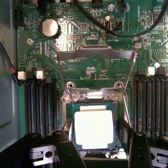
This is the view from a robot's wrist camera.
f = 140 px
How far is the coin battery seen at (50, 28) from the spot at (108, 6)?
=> 2.8 inches
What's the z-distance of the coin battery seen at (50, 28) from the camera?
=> 6.2 inches
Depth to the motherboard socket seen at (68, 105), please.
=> 6.3 inches
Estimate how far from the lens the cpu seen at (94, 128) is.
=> 6.0 inches
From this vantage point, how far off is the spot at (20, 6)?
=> 6.4 inches
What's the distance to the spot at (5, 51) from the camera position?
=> 5.6 inches
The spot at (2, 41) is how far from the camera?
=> 5.6 inches
